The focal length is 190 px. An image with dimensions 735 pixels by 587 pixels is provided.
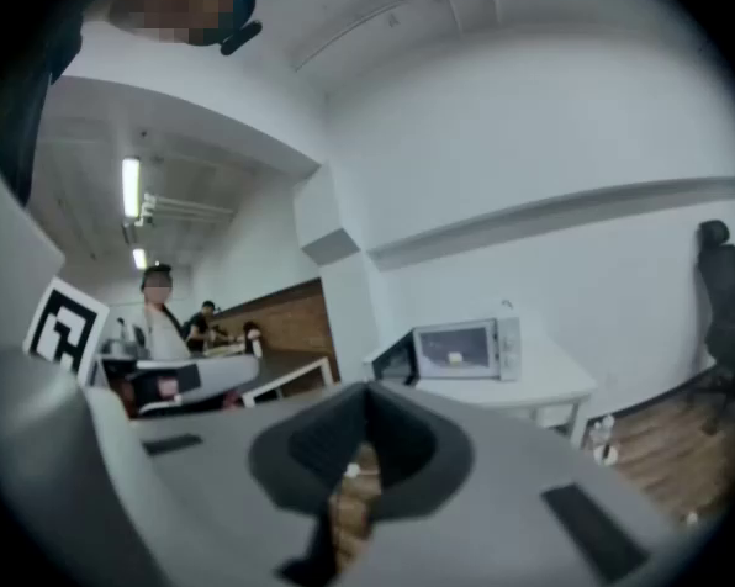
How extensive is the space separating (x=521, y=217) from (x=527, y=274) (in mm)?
316

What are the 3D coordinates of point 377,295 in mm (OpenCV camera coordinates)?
(69, 12, 1222)

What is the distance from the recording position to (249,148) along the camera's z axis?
80.6cm

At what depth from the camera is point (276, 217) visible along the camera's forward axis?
1.747 m

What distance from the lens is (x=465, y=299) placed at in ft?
3.376

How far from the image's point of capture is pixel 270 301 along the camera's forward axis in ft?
6.916

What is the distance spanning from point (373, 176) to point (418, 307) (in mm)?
907

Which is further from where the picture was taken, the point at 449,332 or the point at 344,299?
the point at 344,299

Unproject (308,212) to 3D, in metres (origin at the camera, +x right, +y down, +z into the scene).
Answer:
(-0.397, -0.551, 1.174)

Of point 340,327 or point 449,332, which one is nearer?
point 449,332

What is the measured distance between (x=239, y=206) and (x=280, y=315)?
1773 mm

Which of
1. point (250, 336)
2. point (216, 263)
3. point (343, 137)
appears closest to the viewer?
point (343, 137)

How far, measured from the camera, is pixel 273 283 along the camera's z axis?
5.966ft

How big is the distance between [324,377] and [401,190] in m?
1.554

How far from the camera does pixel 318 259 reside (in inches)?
51.37

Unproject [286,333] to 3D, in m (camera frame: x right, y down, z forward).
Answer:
(-0.911, 0.454, 1.971)

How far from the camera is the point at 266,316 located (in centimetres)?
218.0

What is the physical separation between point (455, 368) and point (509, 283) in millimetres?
594

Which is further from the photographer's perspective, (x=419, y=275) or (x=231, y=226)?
(x=231, y=226)

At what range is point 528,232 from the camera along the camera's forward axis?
0.808m

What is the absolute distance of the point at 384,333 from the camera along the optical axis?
120.1cm

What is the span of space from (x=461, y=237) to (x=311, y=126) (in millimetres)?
1360

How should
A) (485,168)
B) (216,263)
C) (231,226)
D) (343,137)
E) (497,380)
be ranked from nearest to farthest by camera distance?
1. (497,380)
2. (485,168)
3. (343,137)
4. (231,226)
5. (216,263)
